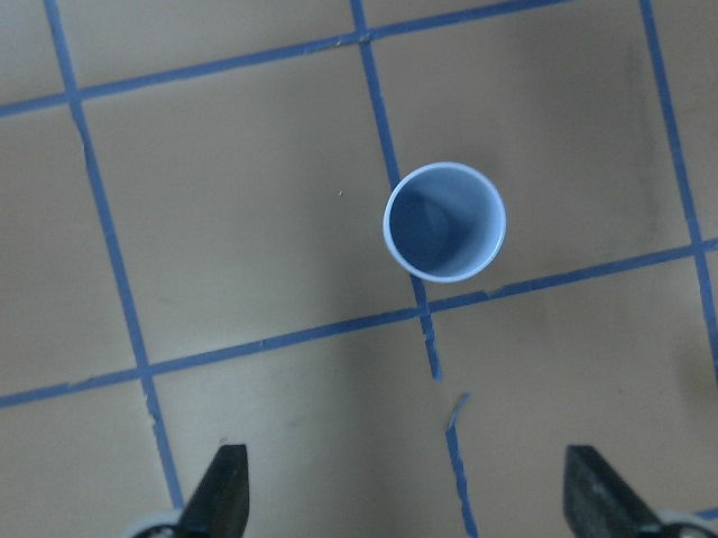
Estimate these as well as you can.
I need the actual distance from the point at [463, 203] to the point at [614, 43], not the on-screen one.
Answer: Best guess: 202 mm.
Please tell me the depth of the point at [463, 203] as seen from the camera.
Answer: Depth: 387 mm.
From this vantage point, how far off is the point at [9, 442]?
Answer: That's 431 mm.
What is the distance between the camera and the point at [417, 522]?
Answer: The point at [417, 522] sits about 447 mm away.
